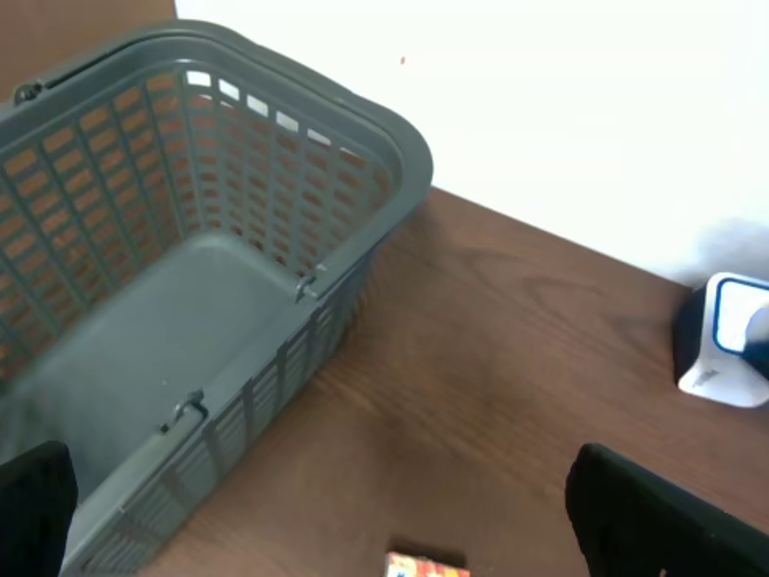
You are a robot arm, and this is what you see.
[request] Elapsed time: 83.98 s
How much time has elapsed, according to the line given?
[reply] The elapsed time is 83.98 s.
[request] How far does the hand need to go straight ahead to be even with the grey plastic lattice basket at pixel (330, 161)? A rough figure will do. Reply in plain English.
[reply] Around 38 centimetres forward.
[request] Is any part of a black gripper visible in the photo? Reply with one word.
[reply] Yes
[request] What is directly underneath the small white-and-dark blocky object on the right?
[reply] A brown wooden surface
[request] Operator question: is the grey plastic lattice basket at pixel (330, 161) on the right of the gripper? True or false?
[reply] True.
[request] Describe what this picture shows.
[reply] An empty grey plastic basket with lattice sides stands on a brown wooden surface by a white wall, with a small white-and-dark blocky object to the right, a small colourful item at the bottom edge, and black gripper fingers in the lower corners.
